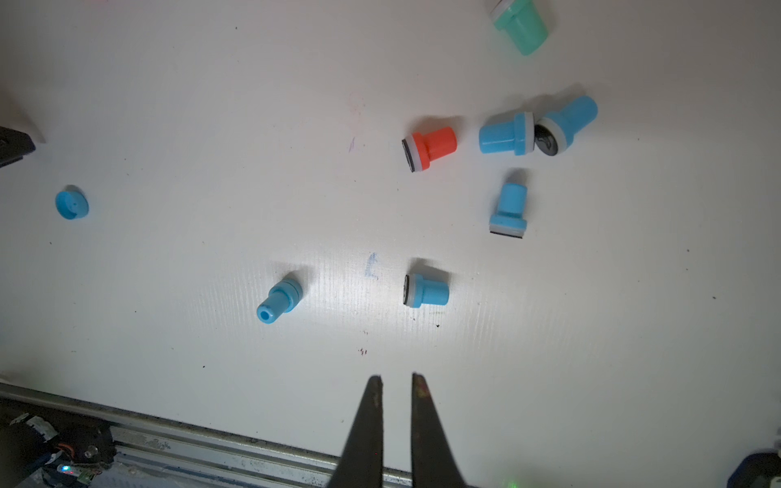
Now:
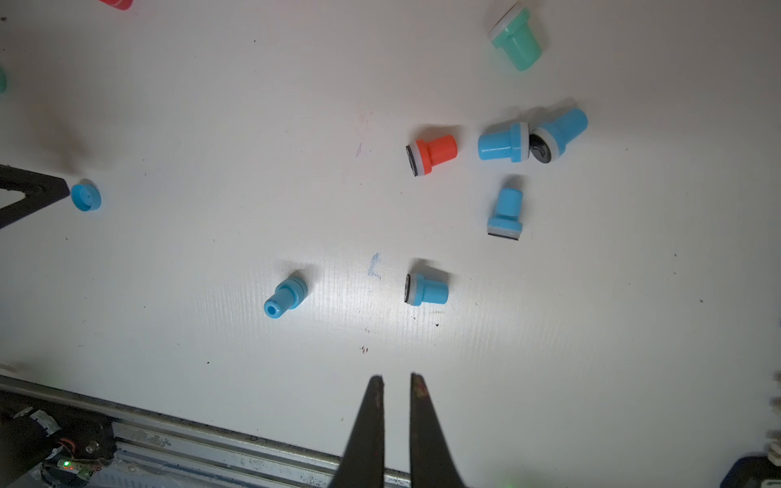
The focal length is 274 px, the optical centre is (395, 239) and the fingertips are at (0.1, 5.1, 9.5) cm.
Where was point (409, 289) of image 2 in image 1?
[408, 291]
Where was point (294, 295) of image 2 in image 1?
[289, 298]
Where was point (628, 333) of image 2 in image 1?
[635, 330]
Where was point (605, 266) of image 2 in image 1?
[612, 263]
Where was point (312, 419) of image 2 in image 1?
[311, 421]
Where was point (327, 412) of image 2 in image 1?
[325, 414]
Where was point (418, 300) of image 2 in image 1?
[417, 302]
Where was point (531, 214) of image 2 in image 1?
[535, 211]
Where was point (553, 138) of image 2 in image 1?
[559, 128]
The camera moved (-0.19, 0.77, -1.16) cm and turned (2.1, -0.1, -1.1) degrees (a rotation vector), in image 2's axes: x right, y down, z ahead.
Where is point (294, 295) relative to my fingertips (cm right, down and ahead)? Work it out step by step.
Same point in image 1: (289, 298)
Lens distortion: small
Without the rotation = (289, 298) rotated by (-2.1, 0.1, 1.1) degrees = (287, 306)
Disparity in y = 306 - 295 = 11 px
Pixels from centre = 306 - 239 = 67 px
Depth = (focal length * move down - pixels from centre * move ahead) / disparity = (274 * 0.77 - 67 * (-1.16)) / 11 = (210.98 - (-77.72)) / 11 = 288.7 / 11 = 26.2 cm
Right of the camera ≈ -9.8 cm
Down from the camera ≈ 5.0 cm
From the fingertips = (right, down, depth) - fingertips = (-9.8, 5.0, 26.2) - (0.1, 5.1, 9.5) = (-9.9, -0.1, 16.7) cm
Between the fingers? no
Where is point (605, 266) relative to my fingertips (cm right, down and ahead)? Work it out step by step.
Same point in image 1: (612, 263)
Lens distortion: small
Without the rotation = (612, 263) rotated by (-2.1, 0.1, 1.1) degrees = (613, 277)
Disparity in y = 277 - 266 = 11 px
Pixels from centre = 277 - 239 = 38 px
Depth = (focal length * move down - pixels from centre * move ahead) / disparity = (274 * 0.77 - 38 * (-1.16)) / 11 = (210.98 - (-44.08)) / 11 = 255.06 / 11 = 23.2 cm
Right of the camera = (x - centre x) * depth / focal length = (605 - 395) * 23.2 / 274 = 17.8 cm
Down from the camera = (y - centre y) * depth / focal length = (266 - 239) * 23.2 / 274 = 2.3 cm
From the fingertips = (right, down, depth) - fingertips = (17.8, 2.3, 23.2) - (0.1, 5.1, 9.5) = (17.7, -2.8, 13.7) cm
Between the fingers? no
